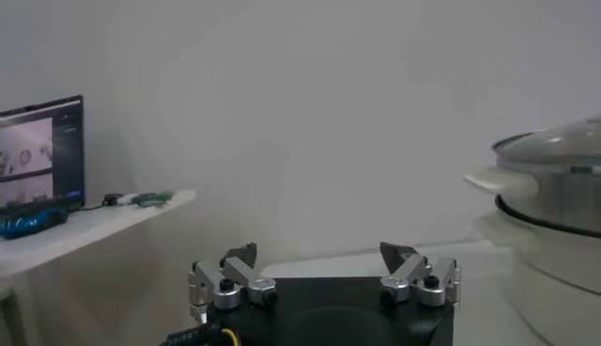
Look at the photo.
The nearer to the camera, of the monitor at (x=38, y=150) and the steamer at (x=554, y=197), is the steamer.
A string stretched from pixel (x=580, y=74) to the steamer at (x=554, y=197) would measure 432mm.
The z-distance from the camera to pixel (x=466, y=320) is 405mm.
In camera coordinates, pixel (x=464, y=84) has a depth of 597mm.
Seen from the camera, pixel (x=18, y=306) lies at a depth of 860mm.
Between the monitor at (x=38, y=150) and pixel (x=477, y=180), the distance is 854mm.
Measured from the camera, pixel (x=477, y=180) is 347mm away.
The distance of pixel (x=466, y=320) from pixel (x=231, y=134) is about 564mm.
